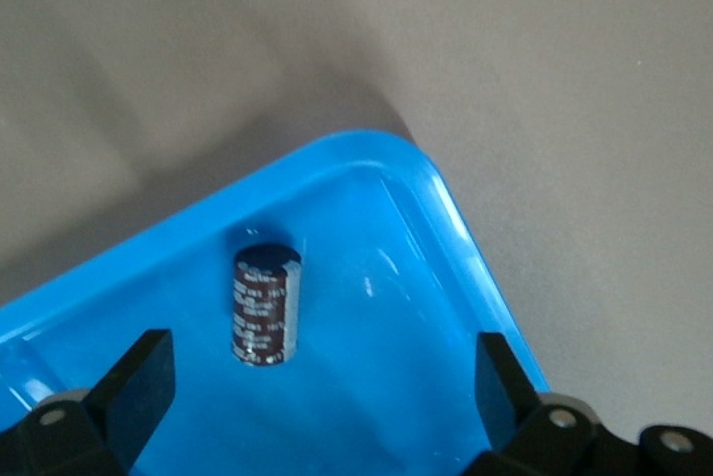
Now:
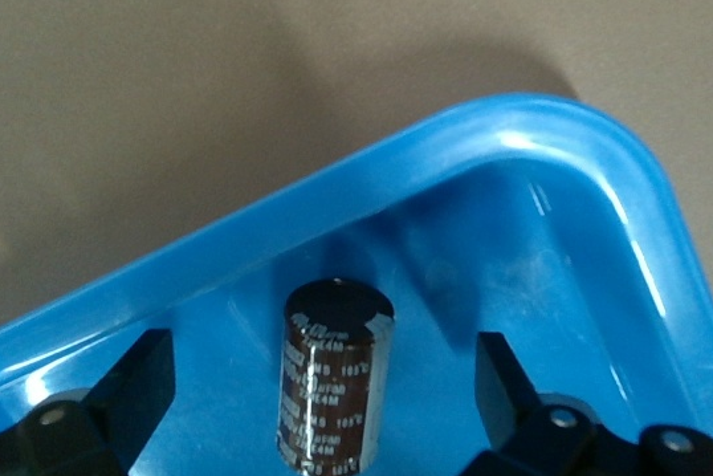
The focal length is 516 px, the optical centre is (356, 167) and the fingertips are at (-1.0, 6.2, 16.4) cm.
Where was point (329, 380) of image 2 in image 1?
[261, 300]
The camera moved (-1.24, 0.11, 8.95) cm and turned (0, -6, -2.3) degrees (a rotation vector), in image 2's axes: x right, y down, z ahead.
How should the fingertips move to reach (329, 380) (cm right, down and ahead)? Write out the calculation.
In image 1: (261, 300)
Lens distortion: small
With the camera's turn undone = (261, 300) rotated by (0, 6, 2.3) degrees = (311, 295)
Shift in y = 295 - 380 = -85 px
Pixels from centre = 295 - 167 = 128 px
Depth = (focal length * move down - pixels from centre * move ahead) / shift = (516 * 0.11 - 128 * 8.95) / (-85) = (56.76 - 1145.6) / (-85) = -1088.84 / (-85) = 12.8 cm
Right of the camera = (x - centre x) * depth / focal length = (329 - 356) * 12.8 / 516 = -0.7 cm
Down from the camera = (y - centre y) * depth / focal length = (380 - 167) * 12.8 / 516 = 5.3 cm
From the fingertips = (right, down, depth) - fingertips = (-0.7, 5.3, 12.8) - (-1.0, 6.2, 16.4) = (0.3, -0.9, -3.6) cm
Between the fingers? maybe
